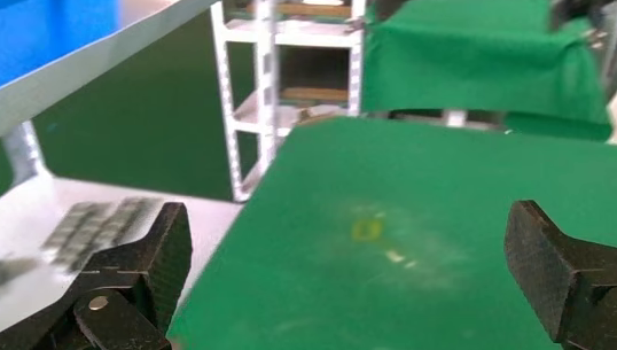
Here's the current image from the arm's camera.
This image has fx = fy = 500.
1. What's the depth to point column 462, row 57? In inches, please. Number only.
50.9
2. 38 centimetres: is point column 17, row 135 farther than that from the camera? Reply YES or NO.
YES
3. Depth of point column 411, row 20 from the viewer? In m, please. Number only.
1.294
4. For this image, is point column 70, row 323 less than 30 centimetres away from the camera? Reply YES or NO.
YES
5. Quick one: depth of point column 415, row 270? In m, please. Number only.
0.535
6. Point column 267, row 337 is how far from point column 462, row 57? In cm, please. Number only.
104.3
